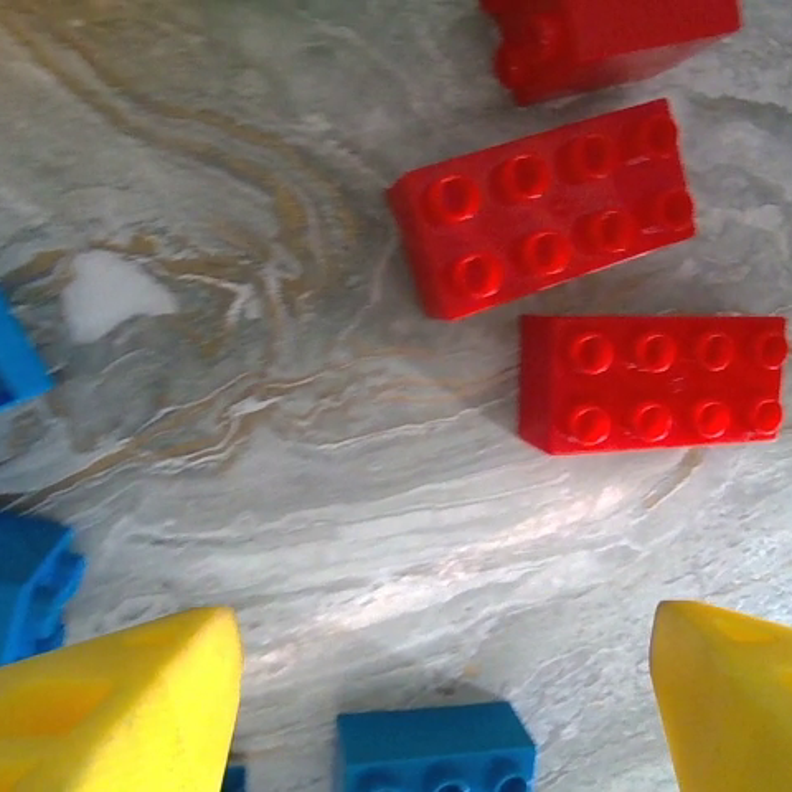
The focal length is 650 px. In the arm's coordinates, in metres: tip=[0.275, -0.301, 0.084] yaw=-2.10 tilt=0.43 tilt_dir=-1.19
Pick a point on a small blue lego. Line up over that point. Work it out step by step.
Small blue lego: at (434, 751)
Spot straight below the gripper: (366, 511)
Gap right in the picture ~ 0.014 m
Gap up in the picture ~ -0.057 m
Picture right, in the arm's axes = (cos(yaw), sin(yaw)) = (cos(-2.10), sin(-2.10)) = (-0.505, -0.863)
Picture up, in the arm's axes = (-sin(yaw), cos(yaw)) = (0.863, -0.505)
Move = gap right * picture right + gap up * picture up = 0.014 * (-0.505, -0.863) + (-0.057) * (0.863, -0.505) = (-0.056, 0.017) m
New position = tip + move = (0.275, -0.301) + (-0.056, 0.017) = (0.219, -0.284) m
Length of the move = sqrt((-0.056)**2 + 0.017**2) = 0.059 m
Lined up before the move (within 0.02 m)? 0.059 >= 0.02, so no
